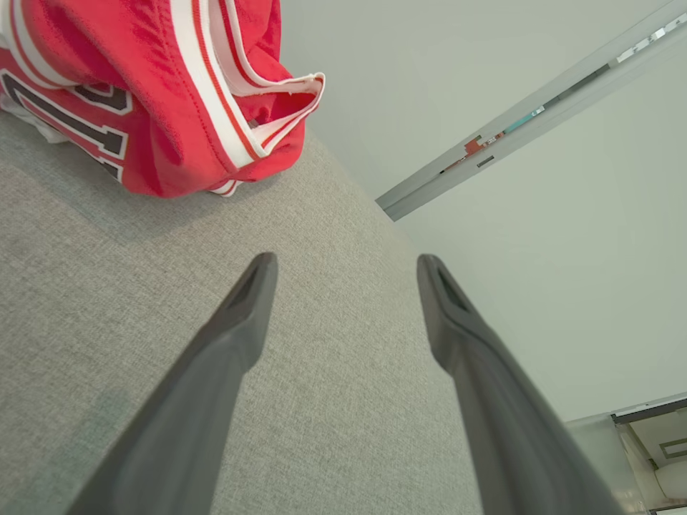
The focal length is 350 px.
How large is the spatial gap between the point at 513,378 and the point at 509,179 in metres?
0.75

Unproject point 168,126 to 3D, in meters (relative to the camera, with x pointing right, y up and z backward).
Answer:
(-0.069, 0.052, -0.133)

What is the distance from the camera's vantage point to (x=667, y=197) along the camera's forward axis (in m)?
0.69

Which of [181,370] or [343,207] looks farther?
[343,207]

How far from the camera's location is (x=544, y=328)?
0.95 meters

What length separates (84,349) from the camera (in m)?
0.15

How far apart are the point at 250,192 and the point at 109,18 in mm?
147

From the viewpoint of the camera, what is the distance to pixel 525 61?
59.1cm

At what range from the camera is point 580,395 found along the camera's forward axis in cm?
109.0

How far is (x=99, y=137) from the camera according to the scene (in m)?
0.15

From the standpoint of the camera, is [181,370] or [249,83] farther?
[249,83]

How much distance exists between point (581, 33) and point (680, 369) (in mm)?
965

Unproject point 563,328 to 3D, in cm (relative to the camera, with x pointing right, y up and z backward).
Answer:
(58.6, -18.9, -93.9)

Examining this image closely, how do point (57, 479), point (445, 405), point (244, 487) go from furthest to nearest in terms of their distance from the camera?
point (445, 405) → point (244, 487) → point (57, 479)

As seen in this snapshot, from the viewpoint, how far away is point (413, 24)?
58.3cm

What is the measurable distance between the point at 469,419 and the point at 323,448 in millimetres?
171

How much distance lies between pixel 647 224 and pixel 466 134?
0.44 m

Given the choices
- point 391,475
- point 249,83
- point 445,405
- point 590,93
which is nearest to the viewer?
point 249,83

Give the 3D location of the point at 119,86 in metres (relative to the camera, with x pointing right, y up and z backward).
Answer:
(-0.090, 0.069, -0.135)

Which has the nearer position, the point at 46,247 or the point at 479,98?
the point at 46,247

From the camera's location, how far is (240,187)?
0.848ft

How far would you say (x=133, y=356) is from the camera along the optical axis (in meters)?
0.16

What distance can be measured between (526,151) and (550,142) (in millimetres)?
44
